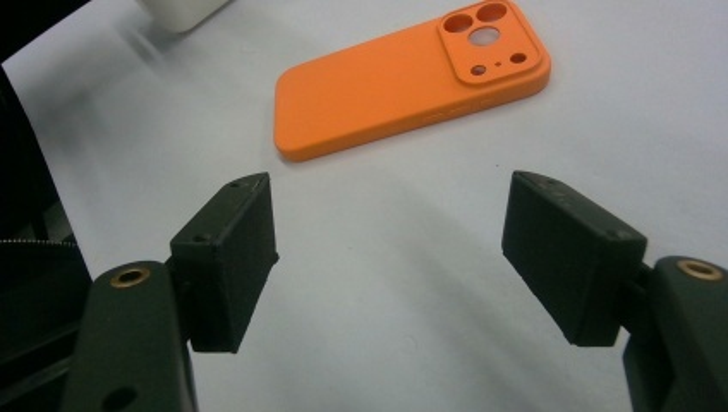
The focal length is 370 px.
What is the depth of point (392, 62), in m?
0.218
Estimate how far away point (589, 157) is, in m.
0.164
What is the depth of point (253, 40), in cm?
30.1
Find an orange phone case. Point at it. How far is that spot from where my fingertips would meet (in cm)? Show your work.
Where the fingertips would meet: at (392, 227), depth ~ 11.2 cm
Orange phone case: at (464, 64), depth ~ 19.7 cm
Forward = object depth - fingertip depth = 19.7 - 11.2 = 8.5 cm
Right of the fingertips ~ 4.5 cm
Down from the fingertips ~ -8.1 cm
Distance = sqrt(forward**2 + right**2 + down**2) = sqrt(8.5**2 + 4.5**2 + (-8.1)**2) = 12.6 cm
